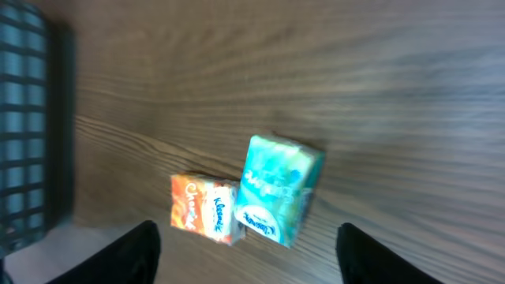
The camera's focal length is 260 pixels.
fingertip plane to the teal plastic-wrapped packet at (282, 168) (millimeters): 88
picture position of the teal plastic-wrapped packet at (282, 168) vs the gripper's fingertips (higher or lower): higher
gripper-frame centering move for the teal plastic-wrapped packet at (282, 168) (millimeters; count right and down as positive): (23, 23)
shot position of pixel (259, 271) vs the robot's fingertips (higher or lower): lower
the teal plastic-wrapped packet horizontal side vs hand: right
